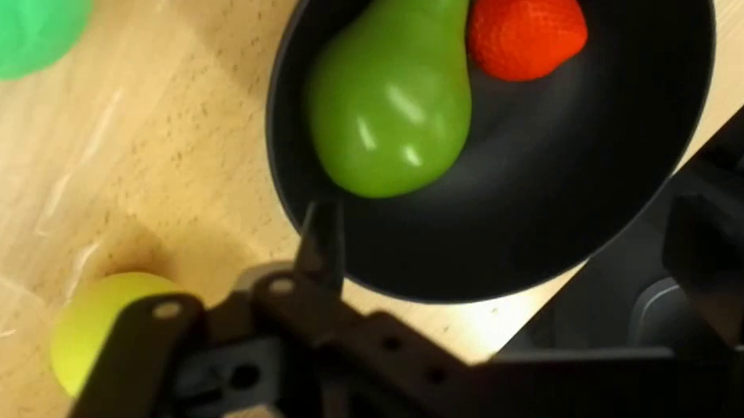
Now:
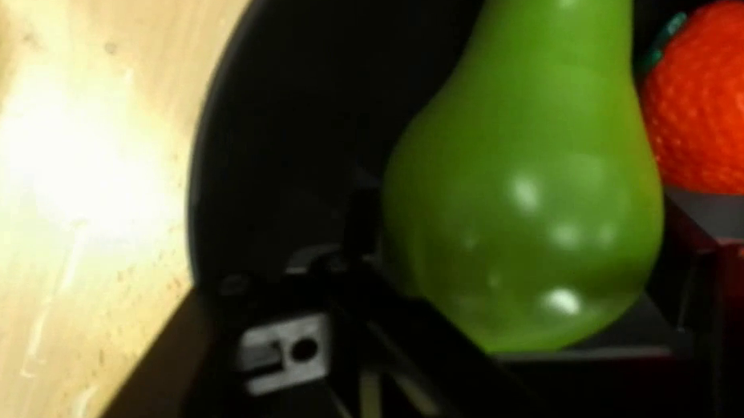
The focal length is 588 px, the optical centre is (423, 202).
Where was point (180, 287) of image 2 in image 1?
[181, 159]
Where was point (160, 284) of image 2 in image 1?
[165, 157]
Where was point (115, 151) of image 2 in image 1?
[147, 48]
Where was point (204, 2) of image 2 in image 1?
out of view
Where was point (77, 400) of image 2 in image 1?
[80, 255]
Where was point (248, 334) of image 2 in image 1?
on the gripper
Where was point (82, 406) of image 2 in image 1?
[84, 260]
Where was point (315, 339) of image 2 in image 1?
on the gripper
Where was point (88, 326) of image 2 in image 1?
[101, 190]
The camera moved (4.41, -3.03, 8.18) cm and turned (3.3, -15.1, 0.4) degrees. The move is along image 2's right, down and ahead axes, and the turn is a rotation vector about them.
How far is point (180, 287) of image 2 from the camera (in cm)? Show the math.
Match in image 1: (181, 159)
Lens distortion: small
Corrected for the turn = (181, 159) rotated by (-3.3, 15.1, -0.4) degrees = (348, 196)
Parallax in x = 348 − 180 = 168 px
Pixels from centre = 348 − 423 = -75 px
Depth = (focal length × move right − pixels from centre × move ahead) / parallax = (588 × 4.41 − (-75) × 8.18) / 168 = (2593.08 − (-613.5)) / 168 = 3206.58 / 168 = 19.1 cm
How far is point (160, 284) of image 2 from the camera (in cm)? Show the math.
Match in image 1: (165, 157)
Lens distortion: small
Corrected for the turn = (165, 157) rotated by (-3.3, 15.1, -0.4) degrees = (334, 194)
Parallax in x = 334 − 160 = 174 px
Pixels from centre = 334 − 423 = -89 px
Depth = (focal length × move right − pixels from centre × move ahead) / parallax = (588 × 4.41 − (-89) × 8.18) / 174 = (2593.08 − (-728.02)) / 174 = 3321.1 / 174 = 19.1 cm
